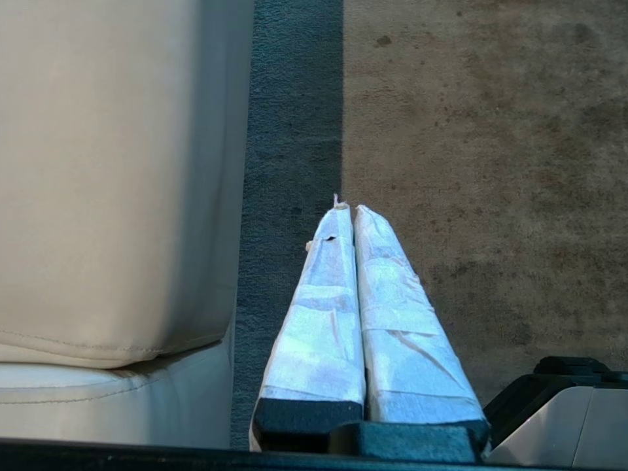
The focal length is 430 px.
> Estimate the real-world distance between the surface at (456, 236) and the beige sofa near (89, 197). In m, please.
0.559
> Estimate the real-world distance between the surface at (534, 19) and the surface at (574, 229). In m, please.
0.370
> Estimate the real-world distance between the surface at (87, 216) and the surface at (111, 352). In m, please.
0.079
